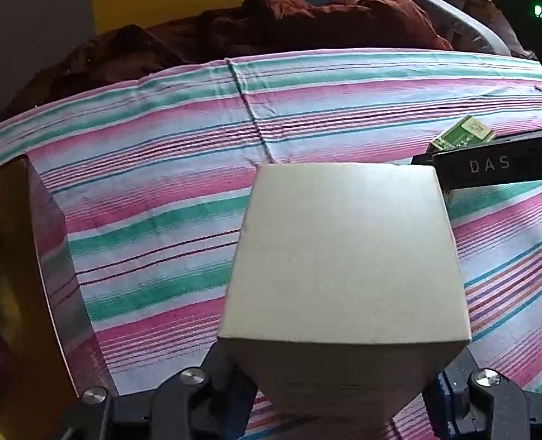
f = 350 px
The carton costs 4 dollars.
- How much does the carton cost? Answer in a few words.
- 4 dollars
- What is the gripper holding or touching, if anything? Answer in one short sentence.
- It is holding a plain off-white box between its jaws.
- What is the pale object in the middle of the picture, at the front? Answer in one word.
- Box
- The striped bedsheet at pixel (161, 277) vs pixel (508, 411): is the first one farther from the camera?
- Yes
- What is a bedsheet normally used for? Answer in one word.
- Sleeping
